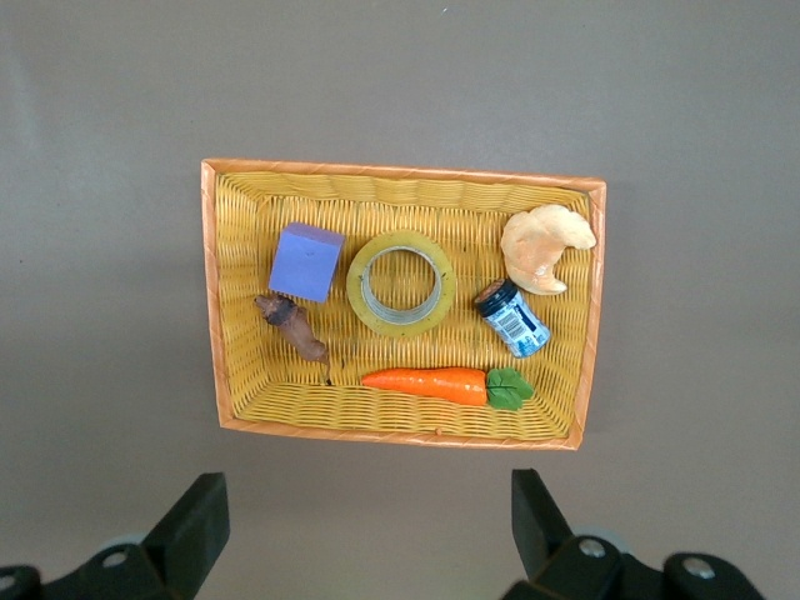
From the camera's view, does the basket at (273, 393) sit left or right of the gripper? left
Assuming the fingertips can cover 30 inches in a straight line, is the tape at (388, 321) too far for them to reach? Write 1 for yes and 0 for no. 0
